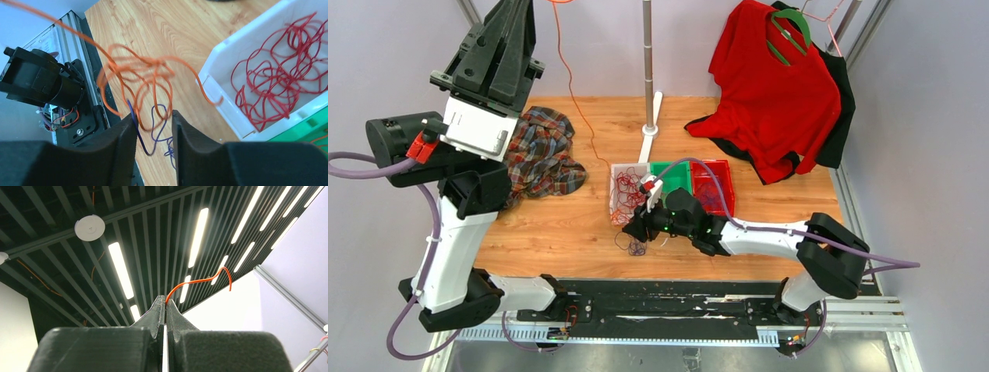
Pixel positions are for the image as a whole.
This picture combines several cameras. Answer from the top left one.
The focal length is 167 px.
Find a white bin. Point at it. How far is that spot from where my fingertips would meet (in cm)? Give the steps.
Where the fingertips would meet: pixel (155, 113), depth ≈ 14.9 cm
White bin: pixel (228, 58), depth ≈ 23.0 cm
Ahead = object depth - fingertip depth = 23.0 - 14.9 = 8.1 cm
Right of the fingertips ≈ 9.7 cm
Down from the fingertips ≈ -6.6 cm
Straight-line distance = √(ahead² + right² + down²) = √(8.1² + 9.7² + (-6.6)²) = 14.3 cm
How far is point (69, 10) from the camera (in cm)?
51.5
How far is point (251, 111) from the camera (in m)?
0.24
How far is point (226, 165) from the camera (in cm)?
3.6
